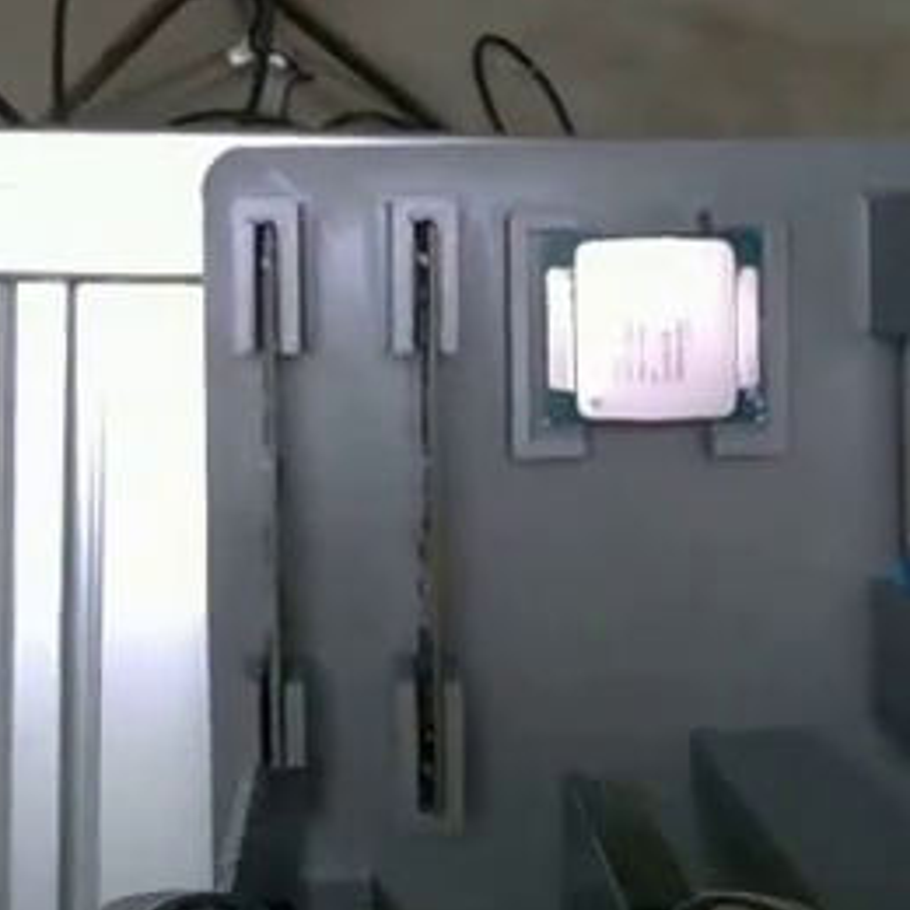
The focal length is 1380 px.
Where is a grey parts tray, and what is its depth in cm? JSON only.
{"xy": [642, 589], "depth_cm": 33.3}
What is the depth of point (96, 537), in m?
0.343
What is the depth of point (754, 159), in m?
0.332
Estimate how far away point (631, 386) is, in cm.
32.0
